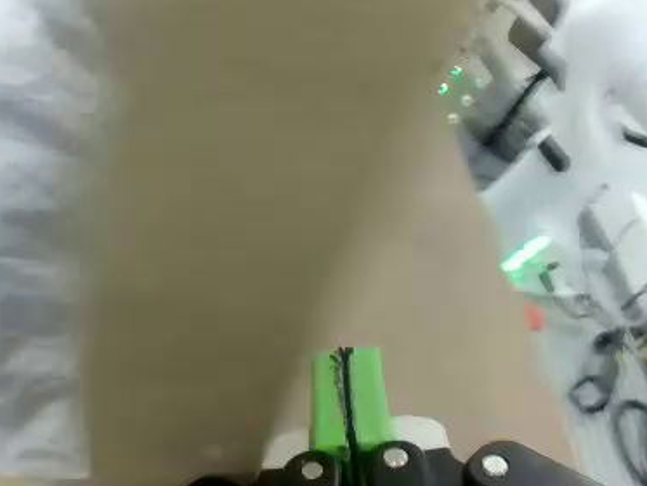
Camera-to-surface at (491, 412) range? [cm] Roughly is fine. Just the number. 45
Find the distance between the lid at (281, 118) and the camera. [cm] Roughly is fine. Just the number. 9
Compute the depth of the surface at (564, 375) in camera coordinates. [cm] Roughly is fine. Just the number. 81
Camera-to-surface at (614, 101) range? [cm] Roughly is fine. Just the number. 71
